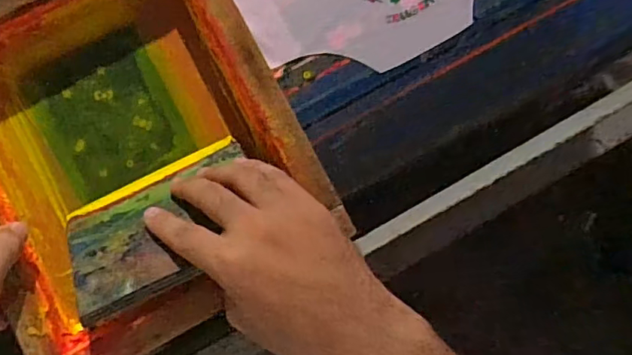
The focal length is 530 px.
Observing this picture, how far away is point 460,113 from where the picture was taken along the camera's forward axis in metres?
0.49

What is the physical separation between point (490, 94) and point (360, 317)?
0.894 ft

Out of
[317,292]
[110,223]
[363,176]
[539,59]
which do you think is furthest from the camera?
[539,59]

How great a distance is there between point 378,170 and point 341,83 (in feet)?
0.26

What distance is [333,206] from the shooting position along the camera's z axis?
0.40 meters

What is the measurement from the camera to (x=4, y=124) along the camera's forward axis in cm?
38.2

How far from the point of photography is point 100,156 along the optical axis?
40.2 cm

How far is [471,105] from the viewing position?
490 millimetres

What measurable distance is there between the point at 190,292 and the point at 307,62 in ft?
0.68

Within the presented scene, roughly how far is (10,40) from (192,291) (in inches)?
9.49

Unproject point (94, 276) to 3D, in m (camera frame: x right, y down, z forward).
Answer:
(-0.146, 0.066, 0.336)

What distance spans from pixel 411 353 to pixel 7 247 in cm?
25.6

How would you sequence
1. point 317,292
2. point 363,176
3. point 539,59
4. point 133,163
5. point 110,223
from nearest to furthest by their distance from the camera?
1. point 317,292
2. point 110,223
3. point 133,163
4. point 363,176
5. point 539,59

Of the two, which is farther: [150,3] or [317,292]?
[150,3]

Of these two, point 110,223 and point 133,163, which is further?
point 133,163

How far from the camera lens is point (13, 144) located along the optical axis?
383 millimetres

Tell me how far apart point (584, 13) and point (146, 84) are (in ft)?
1.28

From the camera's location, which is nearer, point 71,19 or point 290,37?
point 71,19

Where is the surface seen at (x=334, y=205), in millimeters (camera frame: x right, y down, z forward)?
(11, 19, 397)

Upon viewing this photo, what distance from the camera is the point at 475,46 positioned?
1.586 feet

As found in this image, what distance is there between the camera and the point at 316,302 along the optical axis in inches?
11.91

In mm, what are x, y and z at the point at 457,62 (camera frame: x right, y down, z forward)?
(118, -101, 481)

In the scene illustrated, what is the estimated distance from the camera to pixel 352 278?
1.036 feet
